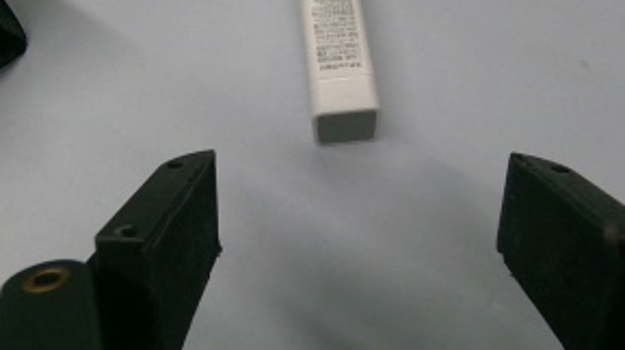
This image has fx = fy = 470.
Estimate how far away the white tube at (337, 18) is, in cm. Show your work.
True size ≈ 1.8 cm
Opposite edges: (303, 23), (361, 15)
Size in the image = √((361 − 303)² + (23 − 15)²) = 59 px
Distance from the camera = focal length × true size ÷ size in the image = 470 × 1.8 ÷ 59 = 14.3 cm
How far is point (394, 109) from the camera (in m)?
0.152
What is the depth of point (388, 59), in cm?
16.2
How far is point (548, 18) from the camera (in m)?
0.166
